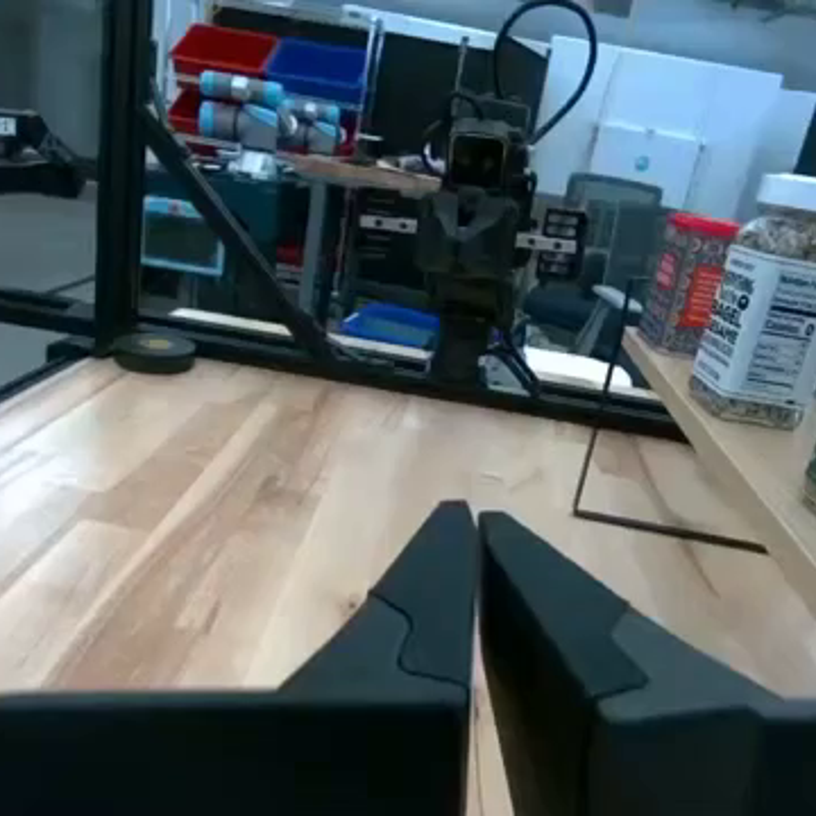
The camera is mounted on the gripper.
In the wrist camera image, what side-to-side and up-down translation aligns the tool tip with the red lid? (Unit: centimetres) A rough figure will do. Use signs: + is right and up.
(17, 1)
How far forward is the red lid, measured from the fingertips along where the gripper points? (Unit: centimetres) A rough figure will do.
34
